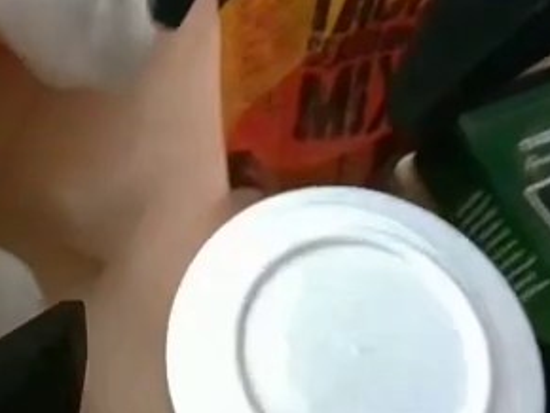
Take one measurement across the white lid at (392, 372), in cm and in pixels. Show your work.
True span ≈ 4.3 cm
Edge pixels: (167, 372), (539, 372)
Span in the image = 539 − 167 = 372 px
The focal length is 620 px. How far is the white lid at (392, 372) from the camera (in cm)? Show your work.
Depth = focal length × true span / span in the image = 620 × 4.3 / 372 = 7.2 cm
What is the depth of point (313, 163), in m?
0.173
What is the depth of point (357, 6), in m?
0.138
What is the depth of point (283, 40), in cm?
14.6
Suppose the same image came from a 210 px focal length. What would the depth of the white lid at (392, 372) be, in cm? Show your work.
Depth = focal length × true span / span in the image = 210 × 4.3 / 372 = 2.4 cm
